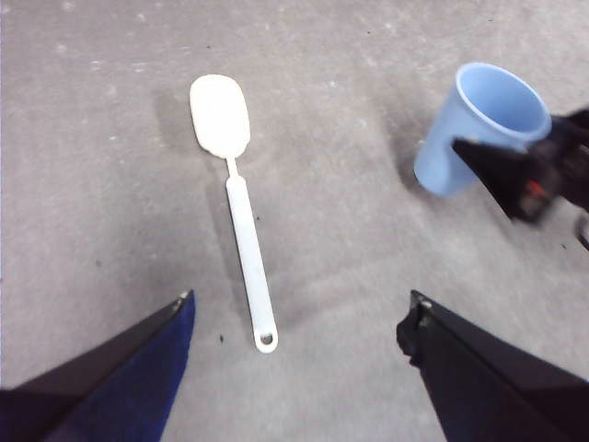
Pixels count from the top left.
* **TCP aim correction toward the cup located at <479, 124> (inches; count right and down as positive):** [+5.7, -1.0]
* **end effector tip to the brush located at <241, 222> distance (inches):** 10.2
* **fingers to the cup located at <479, 124> forward along the approach axis (inches):** 9.3
